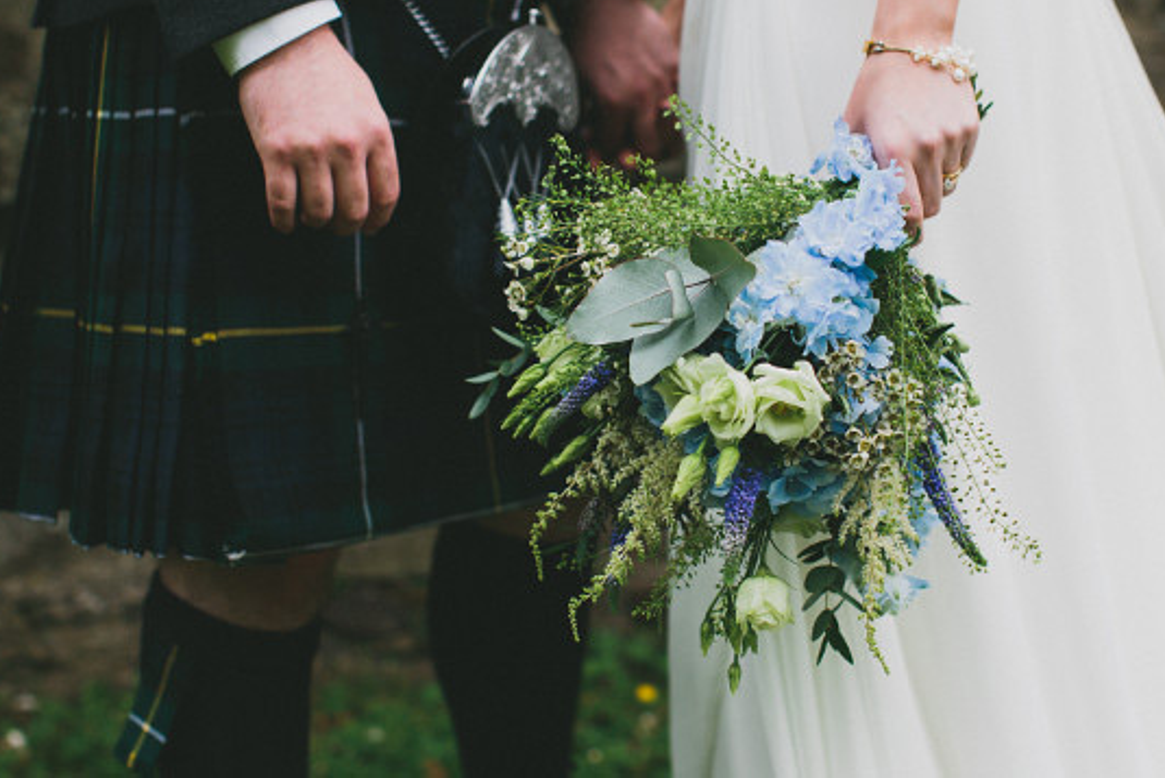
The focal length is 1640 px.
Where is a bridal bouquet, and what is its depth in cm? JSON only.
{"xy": [743, 386], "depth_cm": 103.7}
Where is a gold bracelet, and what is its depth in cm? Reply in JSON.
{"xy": [930, 57], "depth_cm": 115.6}
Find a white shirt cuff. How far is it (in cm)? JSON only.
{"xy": [273, 33], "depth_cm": 118.5}
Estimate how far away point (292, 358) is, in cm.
131.9
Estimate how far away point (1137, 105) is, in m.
1.319
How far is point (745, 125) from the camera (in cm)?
127.1
